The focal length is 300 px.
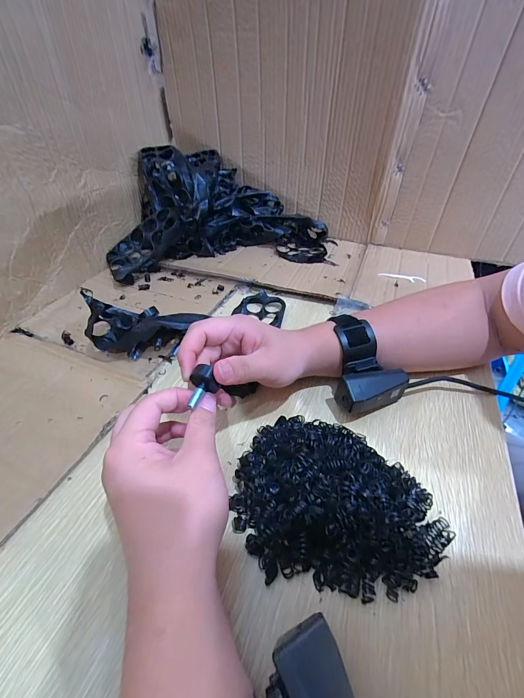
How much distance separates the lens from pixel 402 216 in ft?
1.783

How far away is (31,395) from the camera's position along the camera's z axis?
0.325m

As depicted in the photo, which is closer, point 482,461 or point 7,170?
point 482,461

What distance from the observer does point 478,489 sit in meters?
0.248

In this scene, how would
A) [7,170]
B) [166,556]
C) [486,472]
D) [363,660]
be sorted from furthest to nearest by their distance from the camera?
[7,170], [486,472], [363,660], [166,556]

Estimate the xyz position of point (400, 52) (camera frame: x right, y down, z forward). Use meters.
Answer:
(0.177, -0.381, 0.390)

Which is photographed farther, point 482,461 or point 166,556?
point 482,461

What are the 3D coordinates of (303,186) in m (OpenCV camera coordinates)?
(0.075, -0.298, 0.558)

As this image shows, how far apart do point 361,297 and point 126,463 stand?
375 millimetres

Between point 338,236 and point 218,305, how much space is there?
1.024 feet

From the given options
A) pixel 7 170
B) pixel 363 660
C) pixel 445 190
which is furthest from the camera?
pixel 445 190

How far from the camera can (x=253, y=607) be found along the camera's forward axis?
0.642ft

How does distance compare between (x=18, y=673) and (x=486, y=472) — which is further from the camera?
(x=486, y=472)

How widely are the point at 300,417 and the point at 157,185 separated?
472 millimetres

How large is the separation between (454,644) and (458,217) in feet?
1.874

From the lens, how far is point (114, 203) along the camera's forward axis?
20.06 inches

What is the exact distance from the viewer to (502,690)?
165 mm

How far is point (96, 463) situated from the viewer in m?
0.274

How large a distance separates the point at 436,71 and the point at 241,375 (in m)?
0.493

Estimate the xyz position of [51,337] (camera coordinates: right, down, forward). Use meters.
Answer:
(-0.280, -0.015, 0.403)

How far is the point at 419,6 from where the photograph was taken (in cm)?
36.2

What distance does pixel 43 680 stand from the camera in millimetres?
173

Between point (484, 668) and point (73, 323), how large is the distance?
1.660 ft
